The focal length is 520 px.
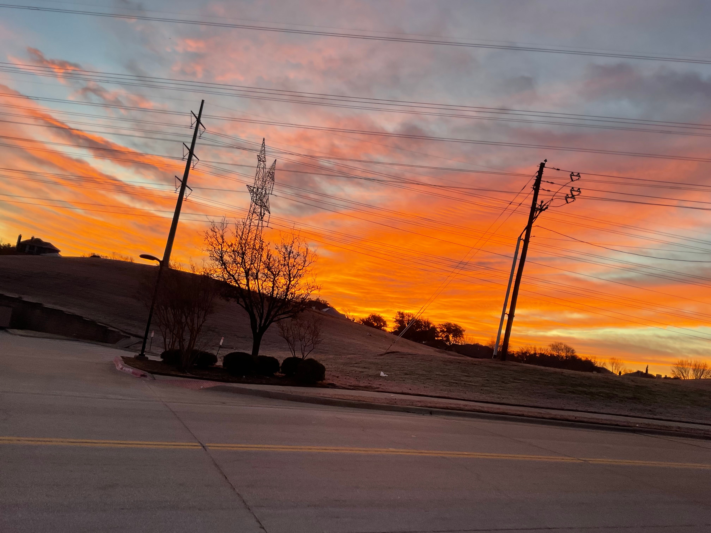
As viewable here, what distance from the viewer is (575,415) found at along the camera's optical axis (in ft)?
63.2

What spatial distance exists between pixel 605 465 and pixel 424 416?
569 centimetres

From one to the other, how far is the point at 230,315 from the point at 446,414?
45797 millimetres

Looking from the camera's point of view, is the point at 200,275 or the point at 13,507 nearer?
the point at 13,507

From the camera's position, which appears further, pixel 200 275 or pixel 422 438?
pixel 200 275

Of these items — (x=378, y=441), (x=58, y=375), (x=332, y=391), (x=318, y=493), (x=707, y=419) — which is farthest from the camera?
(x=707, y=419)

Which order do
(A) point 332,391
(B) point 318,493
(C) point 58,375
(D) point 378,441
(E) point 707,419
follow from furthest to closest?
(E) point 707,419 > (A) point 332,391 > (C) point 58,375 > (D) point 378,441 > (B) point 318,493

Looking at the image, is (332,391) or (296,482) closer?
(296,482)

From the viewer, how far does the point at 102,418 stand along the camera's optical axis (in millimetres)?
8664

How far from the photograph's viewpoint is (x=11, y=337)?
28656 mm

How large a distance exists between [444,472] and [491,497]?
112 cm

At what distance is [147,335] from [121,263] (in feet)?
180

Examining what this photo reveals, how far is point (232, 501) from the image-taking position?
17.6 feet

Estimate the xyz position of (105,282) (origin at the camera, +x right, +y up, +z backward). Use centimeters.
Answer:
(-2807, -175, -5847)

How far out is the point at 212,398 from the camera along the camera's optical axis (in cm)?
1337

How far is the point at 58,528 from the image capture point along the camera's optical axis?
4.25 metres

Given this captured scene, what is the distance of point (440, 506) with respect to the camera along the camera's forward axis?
6078mm

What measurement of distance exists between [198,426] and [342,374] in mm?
18103

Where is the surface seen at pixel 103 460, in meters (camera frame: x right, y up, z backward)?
(-2.97, -2.29, -6.12)

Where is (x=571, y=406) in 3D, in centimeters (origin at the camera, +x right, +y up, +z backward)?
(931, -603, -2238)

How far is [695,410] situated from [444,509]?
25363 millimetres

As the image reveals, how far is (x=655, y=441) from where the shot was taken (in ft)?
50.2

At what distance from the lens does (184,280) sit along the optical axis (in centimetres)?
2209
